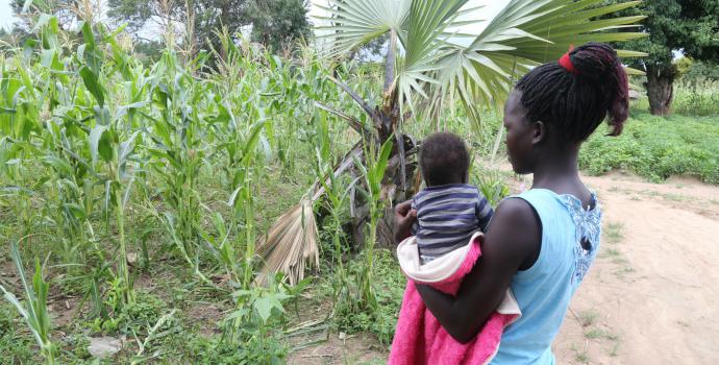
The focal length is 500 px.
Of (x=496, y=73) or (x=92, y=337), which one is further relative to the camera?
(x=496, y=73)

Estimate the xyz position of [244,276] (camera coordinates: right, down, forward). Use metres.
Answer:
(-0.61, 0.50, 2.63)

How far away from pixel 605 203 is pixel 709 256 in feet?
6.18

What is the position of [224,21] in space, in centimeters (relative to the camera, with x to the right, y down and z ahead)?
(-563, -671, 2080)

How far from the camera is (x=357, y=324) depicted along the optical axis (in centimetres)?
305

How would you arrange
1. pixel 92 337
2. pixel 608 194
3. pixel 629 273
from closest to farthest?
pixel 92 337
pixel 629 273
pixel 608 194

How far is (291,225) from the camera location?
11.2 ft

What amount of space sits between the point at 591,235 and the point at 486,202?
0.38 meters

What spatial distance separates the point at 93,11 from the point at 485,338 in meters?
2.54

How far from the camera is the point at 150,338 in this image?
8.28 ft

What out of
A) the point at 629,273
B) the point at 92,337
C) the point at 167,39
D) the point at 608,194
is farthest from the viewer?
the point at 608,194

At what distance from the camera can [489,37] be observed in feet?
10.2

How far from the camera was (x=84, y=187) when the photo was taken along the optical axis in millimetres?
2857

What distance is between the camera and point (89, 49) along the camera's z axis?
8.09 feet

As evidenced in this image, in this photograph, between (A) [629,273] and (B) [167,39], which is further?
(A) [629,273]

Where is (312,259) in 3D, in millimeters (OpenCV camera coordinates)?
(-323, 522, 3400)

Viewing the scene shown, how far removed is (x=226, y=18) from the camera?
70.3ft

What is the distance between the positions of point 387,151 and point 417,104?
1.13m

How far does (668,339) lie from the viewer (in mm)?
3551

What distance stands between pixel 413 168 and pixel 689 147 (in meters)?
7.79

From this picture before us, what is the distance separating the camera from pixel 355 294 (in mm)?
3154

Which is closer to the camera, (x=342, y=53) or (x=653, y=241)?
(x=342, y=53)

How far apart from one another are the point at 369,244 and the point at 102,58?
69.9 inches
